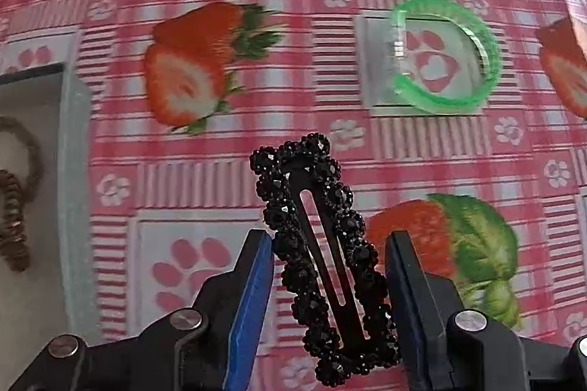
Can you estimate how wide the black beaded hair clip actually is, in centimetres? No need to be exact.
Answer: Approximately 3 centimeters.
Of the black beaded hair clip and the white tray, which one is farther from the camera?
Answer: The white tray is farther.
